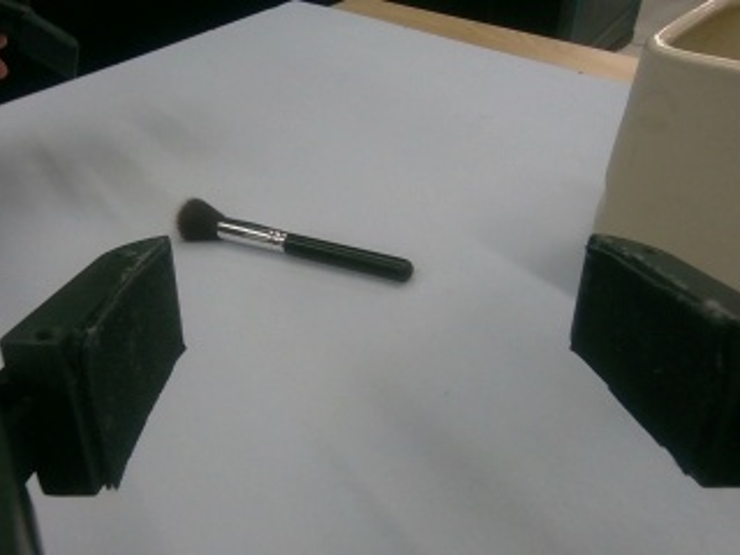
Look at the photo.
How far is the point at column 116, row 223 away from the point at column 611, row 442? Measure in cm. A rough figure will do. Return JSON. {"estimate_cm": 31}
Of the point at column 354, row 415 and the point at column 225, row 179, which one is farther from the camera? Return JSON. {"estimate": "point at column 225, row 179"}
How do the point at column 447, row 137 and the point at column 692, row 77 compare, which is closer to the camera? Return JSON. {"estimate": "point at column 692, row 77"}
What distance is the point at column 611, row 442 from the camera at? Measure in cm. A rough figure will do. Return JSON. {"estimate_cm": 19}
